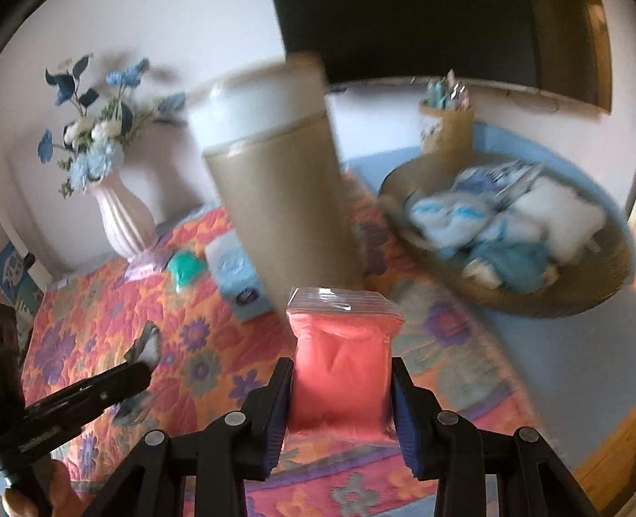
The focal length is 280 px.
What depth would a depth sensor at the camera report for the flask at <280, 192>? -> 0.124 metres
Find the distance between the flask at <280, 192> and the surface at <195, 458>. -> 0.110 metres
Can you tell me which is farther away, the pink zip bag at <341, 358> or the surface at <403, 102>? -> the surface at <403, 102>
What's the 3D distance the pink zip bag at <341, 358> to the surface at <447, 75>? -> 0.492 metres
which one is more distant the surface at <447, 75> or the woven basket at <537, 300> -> the surface at <447, 75>
